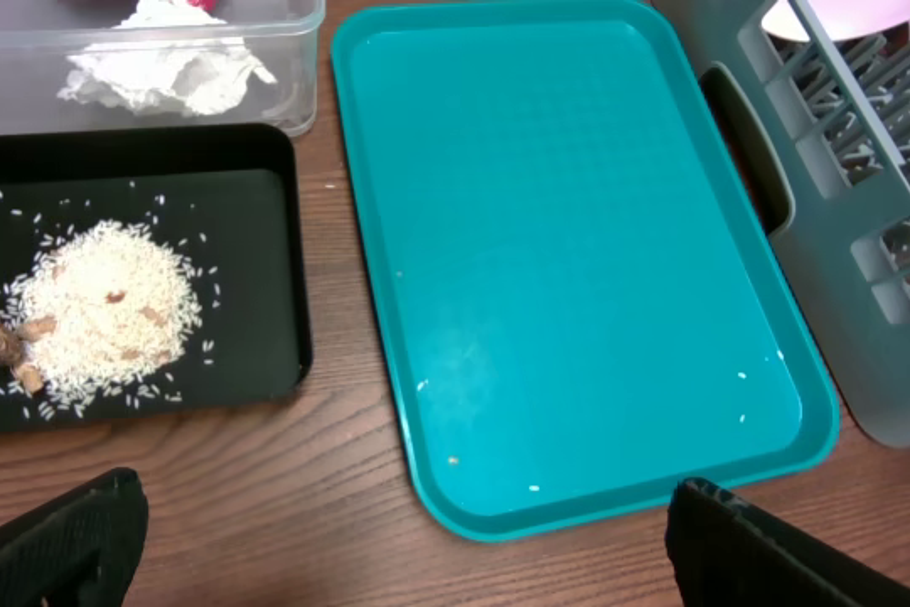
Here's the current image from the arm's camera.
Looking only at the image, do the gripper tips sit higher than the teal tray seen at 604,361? No.
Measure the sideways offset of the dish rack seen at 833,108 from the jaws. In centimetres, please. From here, 29.3 cm right.
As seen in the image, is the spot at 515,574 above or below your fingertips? In the image, the spot at 515,574 is below the fingertips.
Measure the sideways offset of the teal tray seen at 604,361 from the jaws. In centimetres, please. From here, 13.5 cm right.
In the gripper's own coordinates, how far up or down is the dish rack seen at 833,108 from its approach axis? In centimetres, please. You'd move 2.9 cm up.
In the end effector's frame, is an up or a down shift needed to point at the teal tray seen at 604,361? The gripper should go down.
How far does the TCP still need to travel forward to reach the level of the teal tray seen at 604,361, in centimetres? Around 25.2 cm to go.
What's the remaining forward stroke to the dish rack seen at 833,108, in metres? Roughly 0.327 m ahead of the tips.
